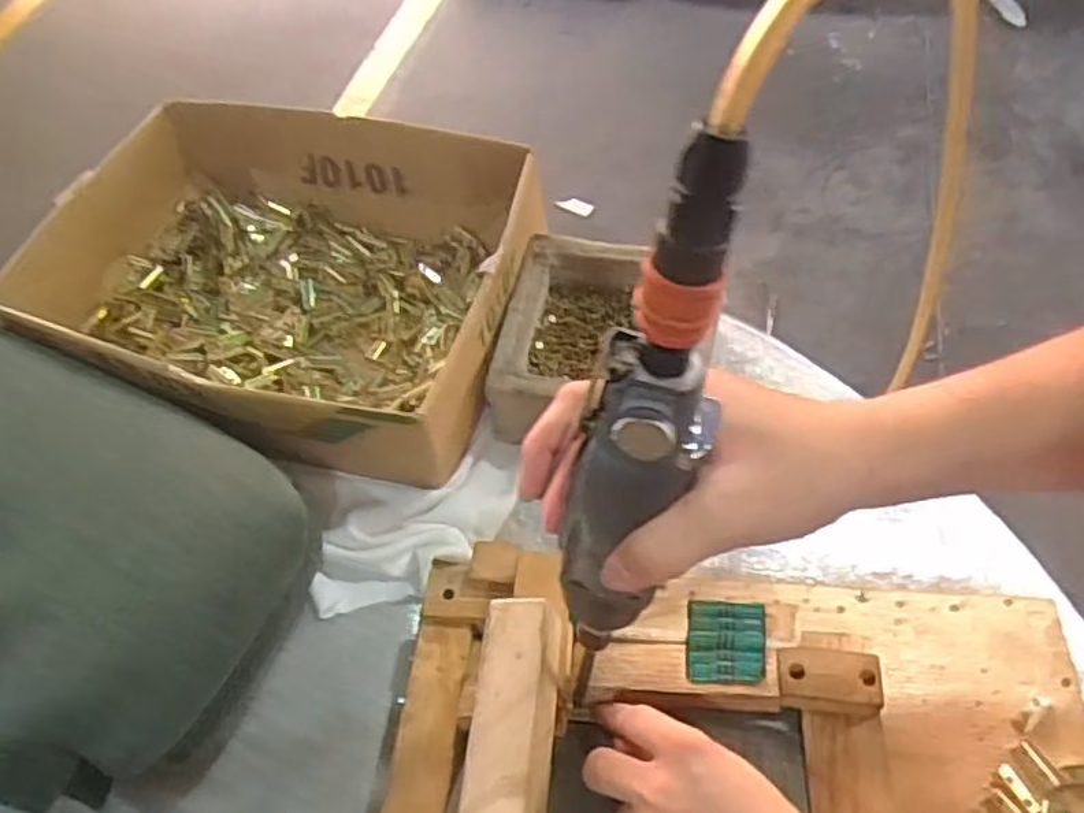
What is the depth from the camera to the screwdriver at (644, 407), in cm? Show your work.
Edges: (742, 134), (578, 691)
Real size parallel to the image plane ≈ 23.5 cm
Apparent size = √((742 − 578)² + (691 − 134)²) = 581 px
Focal length ≈ 840 px
Depth = focal length × real size ÷ apparent size = 840 × 23.5 ÷ 581 = 34.0 cm
